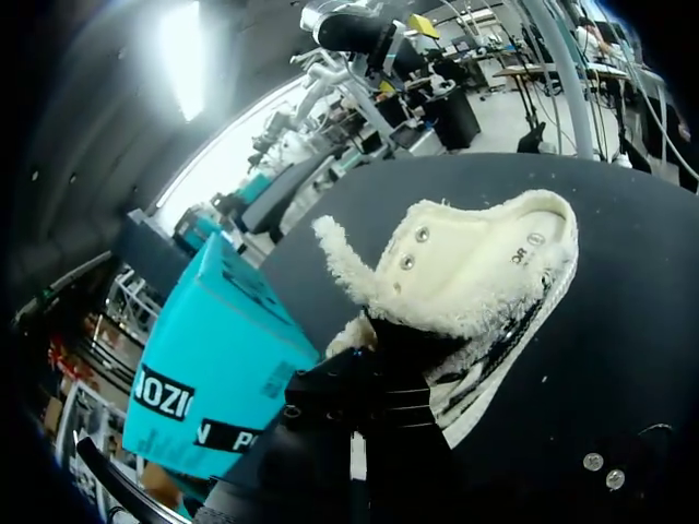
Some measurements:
Which of the two, pixel (288, 366) or pixel (434, 186), is further from the camera?
(A) pixel (288, 366) (B) pixel (434, 186)
(B)
What's the front-to-back distance from pixel (507, 248) to pixel (182, 188), relative to the camera?
(A) 3699 millimeters (B) 2054 millimeters (C) 1141 millimeters
(A)
How far into the scene is pixel (182, 132), counting from the camera?
(A) 3133 millimeters (B) 1830 millimeters
(A)
How far does the camera sit from pixel (523, 195)?
(A) 148 millimeters (B) 37 millimeters (C) 74 millimeters
(A)
